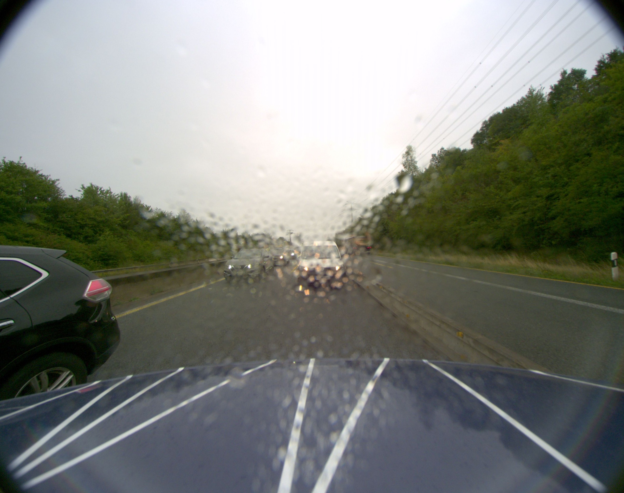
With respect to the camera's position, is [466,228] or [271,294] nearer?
[271,294]

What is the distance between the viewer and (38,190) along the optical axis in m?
26.8

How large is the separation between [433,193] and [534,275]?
21.2 meters

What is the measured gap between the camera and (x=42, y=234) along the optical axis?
24.6 meters

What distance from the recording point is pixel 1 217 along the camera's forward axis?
2289 centimetres

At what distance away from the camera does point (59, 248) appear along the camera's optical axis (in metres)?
25.0

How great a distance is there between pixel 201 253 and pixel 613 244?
65.1 m

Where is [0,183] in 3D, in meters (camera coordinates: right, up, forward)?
(-34.23, 7.18, 23.96)

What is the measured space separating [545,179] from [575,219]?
4.39 metres

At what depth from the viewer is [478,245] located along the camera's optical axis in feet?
51.6

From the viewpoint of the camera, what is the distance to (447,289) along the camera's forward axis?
25.4 feet

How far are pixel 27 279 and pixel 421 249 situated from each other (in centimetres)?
2770

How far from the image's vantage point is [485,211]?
17.5 meters

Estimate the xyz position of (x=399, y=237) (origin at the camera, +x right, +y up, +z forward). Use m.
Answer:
(12.45, 1.67, 31.52)

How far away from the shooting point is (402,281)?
968 centimetres

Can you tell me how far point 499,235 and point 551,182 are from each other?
3.74 metres

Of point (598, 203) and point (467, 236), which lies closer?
point (598, 203)

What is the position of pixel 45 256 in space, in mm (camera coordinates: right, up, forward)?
(-28292, -802, 23160)

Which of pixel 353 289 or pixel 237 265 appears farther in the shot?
pixel 237 265

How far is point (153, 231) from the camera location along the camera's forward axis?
44320 millimetres

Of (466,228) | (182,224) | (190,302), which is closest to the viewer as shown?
(190,302)

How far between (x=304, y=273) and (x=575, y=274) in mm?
9981

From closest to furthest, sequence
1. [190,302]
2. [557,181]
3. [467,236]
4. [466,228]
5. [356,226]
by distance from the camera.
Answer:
1. [190,302]
2. [557,181]
3. [467,236]
4. [466,228]
5. [356,226]
